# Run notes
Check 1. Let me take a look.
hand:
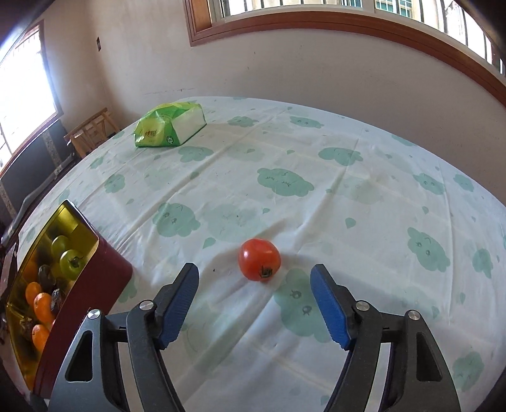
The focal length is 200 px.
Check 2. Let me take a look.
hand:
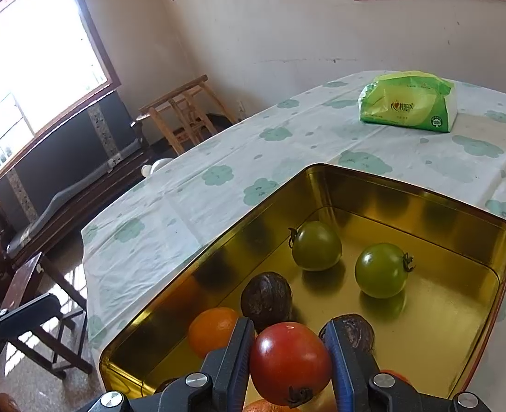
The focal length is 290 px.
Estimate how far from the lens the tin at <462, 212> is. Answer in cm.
14.8 cm
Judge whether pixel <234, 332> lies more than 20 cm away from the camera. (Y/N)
N
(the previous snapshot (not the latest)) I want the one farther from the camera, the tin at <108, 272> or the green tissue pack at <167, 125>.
the green tissue pack
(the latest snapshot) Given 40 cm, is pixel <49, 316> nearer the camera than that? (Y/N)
Y
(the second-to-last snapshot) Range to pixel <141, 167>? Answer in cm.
29.4 cm
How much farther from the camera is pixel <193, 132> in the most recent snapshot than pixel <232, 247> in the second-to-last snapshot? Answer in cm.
123.4 cm
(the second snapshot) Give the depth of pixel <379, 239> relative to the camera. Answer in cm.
21.2 cm
